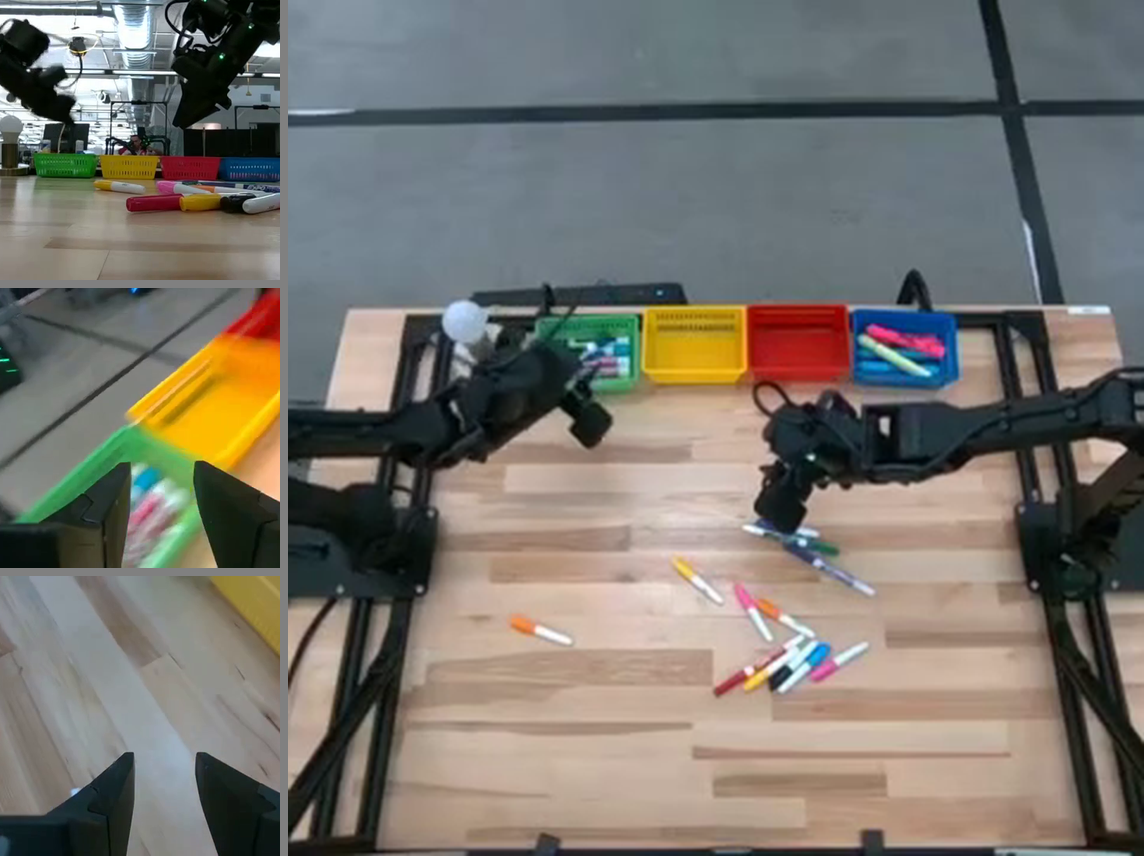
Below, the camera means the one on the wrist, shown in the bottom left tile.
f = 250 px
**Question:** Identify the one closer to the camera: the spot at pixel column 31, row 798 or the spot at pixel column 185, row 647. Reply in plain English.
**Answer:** Of the spot at pixel column 31, row 798 and the spot at pixel column 185, row 647, the camera is closer to the spot at pixel column 31, row 798.

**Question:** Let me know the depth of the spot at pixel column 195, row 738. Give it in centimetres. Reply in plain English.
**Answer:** The spot at pixel column 195, row 738 sits 22.3 cm from the camera.

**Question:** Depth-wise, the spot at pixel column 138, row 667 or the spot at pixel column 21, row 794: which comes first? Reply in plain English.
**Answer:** The nearer to the camera, of the spot at pixel column 138, row 667 and the spot at pixel column 21, row 794, is the spot at pixel column 21, row 794.

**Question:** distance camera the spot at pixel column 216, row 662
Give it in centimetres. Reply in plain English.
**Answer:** The distance between the camera and the spot at pixel column 216, row 662 comes out to 24.9 cm.

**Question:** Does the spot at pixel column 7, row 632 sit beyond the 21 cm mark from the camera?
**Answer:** Yes

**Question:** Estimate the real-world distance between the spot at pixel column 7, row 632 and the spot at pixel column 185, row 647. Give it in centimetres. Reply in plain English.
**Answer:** The spot at pixel column 7, row 632 and the spot at pixel column 185, row 647 are 18.8 cm apart.

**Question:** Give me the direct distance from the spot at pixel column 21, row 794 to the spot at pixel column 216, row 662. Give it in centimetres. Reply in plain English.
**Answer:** Taking depth into account, the spot at pixel column 21, row 794 and the spot at pixel column 216, row 662 are 21.4 cm apart.

